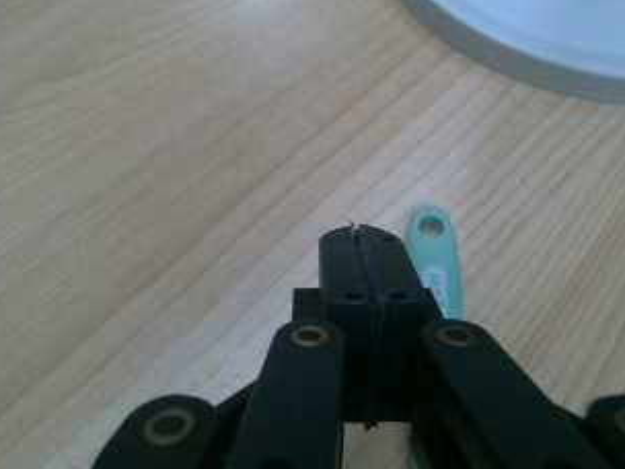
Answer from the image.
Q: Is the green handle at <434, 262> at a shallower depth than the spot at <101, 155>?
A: Yes
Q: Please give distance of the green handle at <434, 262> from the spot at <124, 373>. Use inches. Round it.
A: Around 4 inches.
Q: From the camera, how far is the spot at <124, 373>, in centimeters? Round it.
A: Somewhere near 14 centimeters.
